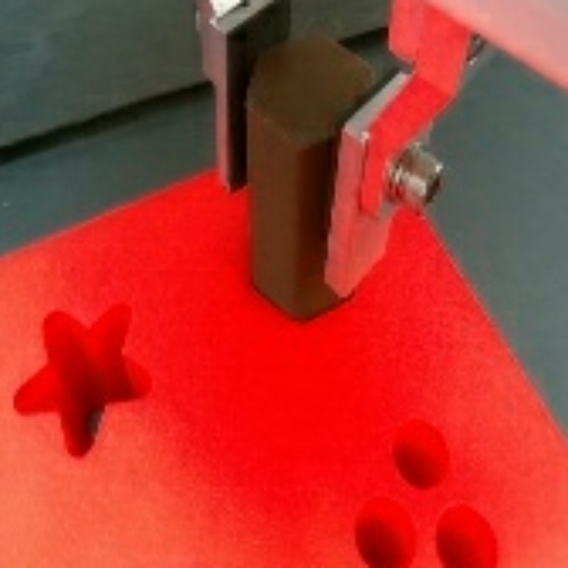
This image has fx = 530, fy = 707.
red board pixel ... (265, 437)
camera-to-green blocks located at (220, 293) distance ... no green blocks in view
point (201, 147) observed depth ... 26.4 cm
